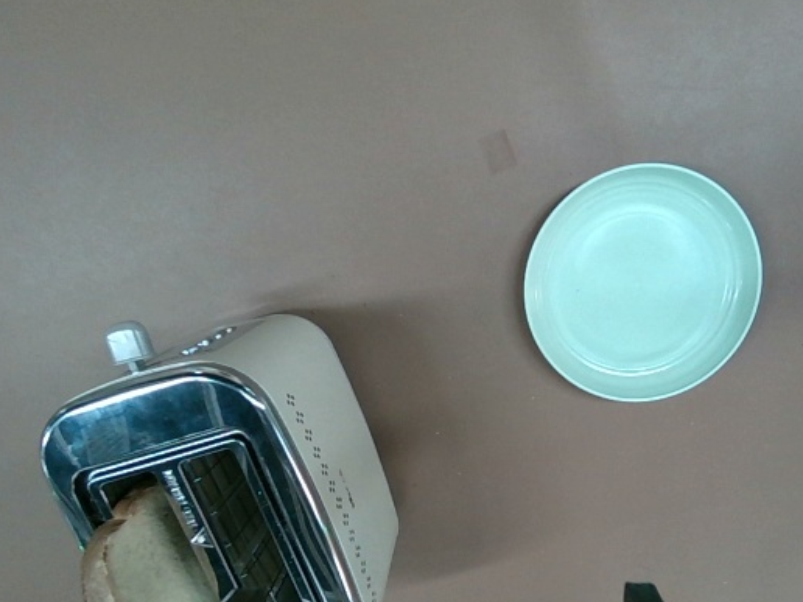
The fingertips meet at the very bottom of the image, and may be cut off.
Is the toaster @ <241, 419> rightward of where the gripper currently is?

no

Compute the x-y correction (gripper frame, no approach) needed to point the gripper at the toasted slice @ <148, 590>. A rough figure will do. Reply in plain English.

It's 19 cm left and 9 cm down.

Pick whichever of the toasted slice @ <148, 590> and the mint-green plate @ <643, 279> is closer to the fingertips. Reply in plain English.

The answer is the toasted slice.

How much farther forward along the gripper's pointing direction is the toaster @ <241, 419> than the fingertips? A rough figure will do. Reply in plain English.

Roughly 19 cm ahead of the tips.

